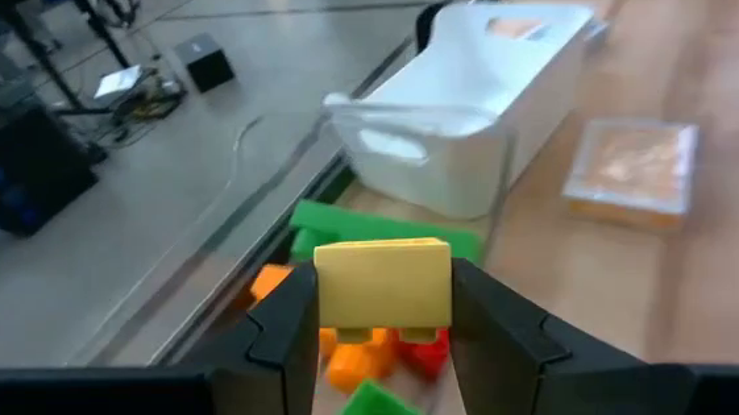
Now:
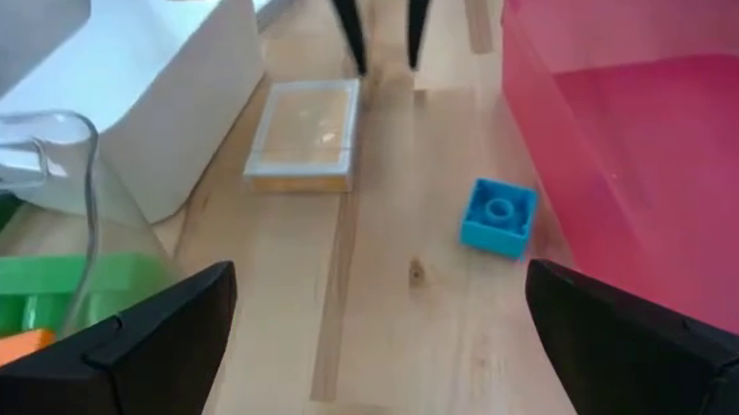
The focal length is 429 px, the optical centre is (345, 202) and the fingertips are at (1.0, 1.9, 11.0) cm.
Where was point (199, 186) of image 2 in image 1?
[506, 199]
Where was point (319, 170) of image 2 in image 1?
[650, 206]
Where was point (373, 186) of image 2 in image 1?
[708, 232]
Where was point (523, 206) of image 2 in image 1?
out of view
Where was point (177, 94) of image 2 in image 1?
[519, 115]
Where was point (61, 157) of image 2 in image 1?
[435, 146]
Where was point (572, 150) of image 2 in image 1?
out of view
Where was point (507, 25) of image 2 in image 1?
out of view
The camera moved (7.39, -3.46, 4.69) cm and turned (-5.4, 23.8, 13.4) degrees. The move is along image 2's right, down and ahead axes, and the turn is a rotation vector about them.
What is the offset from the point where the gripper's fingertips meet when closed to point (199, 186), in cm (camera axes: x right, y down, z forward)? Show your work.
Same point in image 1: (506, 199)
Lens distortion: small
With the camera's turn undone = (506, 199) rotated by (5.4, -23.8, -13.4) degrees = (313, 145)
Parallax in x = 313 - 199 = 114 px
Pixels from centre = 313 - 345 = -32 px
Depth = (focal length * move right - pixels from centre * move ahead) / parallax = (429 * 7.39 - (-32) * 4.69) / 114 = (3170.31 - (-150.08)) / 114 = 3320.39 / 114 = 29.1 cm
Right of the camera = (x - centre x) * depth / focal length = (199 - 345) * 29.1 / 429 = -9.9 cm
Down from the camera = (y - centre y) * depth / focal length = (186 - 202) * 29.1 / 429 = -1.1 cm
From the fingertips = (right, down, depth) - fingertips = (-9.9, -1.1, 29.1) - (1.0, 1.9, 11.0) = (-10.9, -3.0, 18.1) cm
Between the fingers? no
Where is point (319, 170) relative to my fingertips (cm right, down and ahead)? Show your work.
Same point in image 1: (650, 206)
Lens distortion: small
With the camera's turn undone = (650, 206) rotated by (5.4, -23.8, -13.4) degrees = (426, 127)
Parallax in x = 426 - 319 = 107 px
Pixels from centre = 426 - 345 = 81 px
Depth = (focal length * move right - pixels from centre * move ahead) / parallax = (429 * 7.39 - 81 * 4.69) / 107 = (3170.31 - 379.89) / 107 = 2790.42 / 107 = 26.1 cm
Right of the camera = (x - centre x) * depth / focal length = (319 - 345) * 26.1 / 429 = -1.6 cm
Down from the camera = (y - centre y) * depth / focal length = (170 - 202) * 26.1 / 429 = -1.9 cm
From the fingertips = (right, down, depth) - fingertips = (-1.6, -1.9, 26.1) - (1.0, 1.9, 11.0) = (-2.6, -3.8, 15.1) cm
Between the fingers? no
